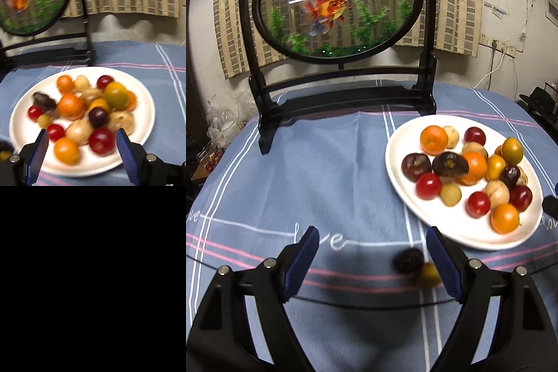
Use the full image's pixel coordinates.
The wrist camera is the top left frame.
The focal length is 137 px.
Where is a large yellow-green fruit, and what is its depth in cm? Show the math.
Position in the image: (116, 95)
Edges: (109, 83), (124, 108)
Size in the image = √((124 - 109)² + (108 - 83)²) = 29 px
Real size ≈ 4.3 cm
Distance = focal length × real size / size in the image = 137 × 4.3 / 29 = 20.3 cm
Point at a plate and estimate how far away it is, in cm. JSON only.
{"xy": [147, 107], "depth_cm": 20.9}
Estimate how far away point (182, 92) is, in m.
0.236
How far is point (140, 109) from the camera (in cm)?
22.1
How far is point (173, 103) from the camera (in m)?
0.224
